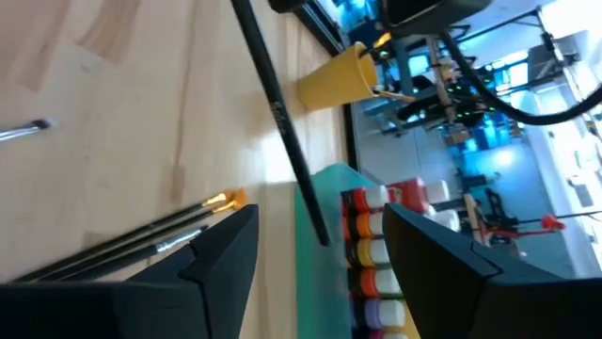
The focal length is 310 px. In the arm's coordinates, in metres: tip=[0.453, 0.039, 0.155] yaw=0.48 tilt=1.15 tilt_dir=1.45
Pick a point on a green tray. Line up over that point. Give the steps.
Green tray: pixel (323, 292)
Going straight down, the gripper lands at: (114, 267)
Offset right in the picture ~ 0.210 m
Offset up in the picture ~ 0.002 m
Picture right, in the arm's axes = (cos(yaw), sin(yaw)) = (cos(0.48), sin(0.48)) = (0.887, 0.462)
Picture up, in the arm's axes = (-sin(yaw), cos(yaw)) = (-0.462, 0.887)
Move = offset right * picture right + offset up * picture up = 0.210 * (0.887, 0.462) + 0.002 * (-0.462, 0.887) = (0.185, 0.099) m
Goal = tip + move = (0.453, 0.039) + (0.185, 0.099) = (0.638, 0.138) m
Length of the move = sqrt(0.185**2 + 0.099**2) = 0.210 m
Lined up before moving (within 0.02 m)? 0.210 >= 0.02, so no
